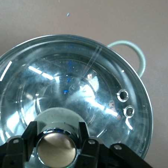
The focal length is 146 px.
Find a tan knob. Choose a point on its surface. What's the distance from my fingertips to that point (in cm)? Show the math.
Where the fingertips would meet: at (57, 134), depth ≈ 16.4 cm
Tan knob: at (56, 151), depth ≈ 14.3 cm
Ahead = object depth - fingertip depth = 14.3 - 16.4 = -2.1 cm
Right of the fingertips ≈ 0.0 cm
Down from the fingertips ≈ 0.9 cm
Straight-line distance = √(ahead² + right² + down²) = √((-2.1)² + 0.0² + 0.9²) = 2.3 cm
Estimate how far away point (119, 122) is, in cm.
22.7
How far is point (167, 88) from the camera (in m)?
0.336
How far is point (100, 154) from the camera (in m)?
0.108
